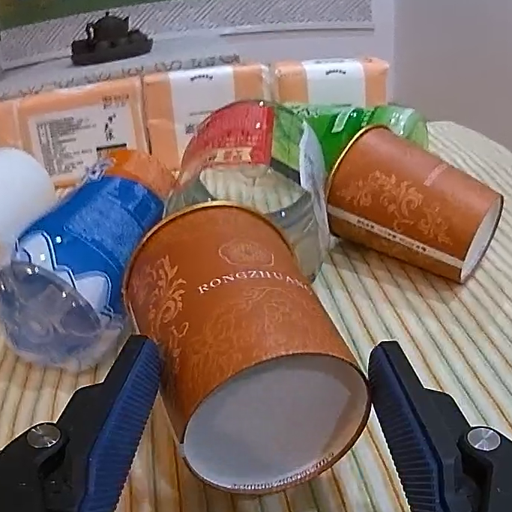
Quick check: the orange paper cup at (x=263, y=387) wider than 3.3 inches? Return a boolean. false
